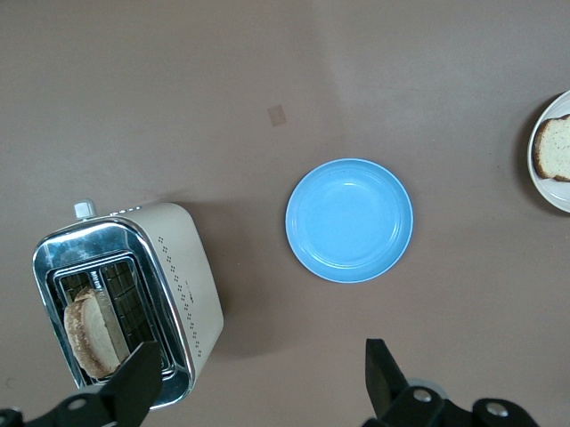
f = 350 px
Q1. You're trying to reach the blue plate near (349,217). Move left or right?
A1. Going by the photo, right.

Q2. Forward gap along the tool axis between gripper tips and the toaster?
A2. That'd be 23.5 centimetres.

Q3. left or right of the jaws: the toaster
A3. From what I can see, left.

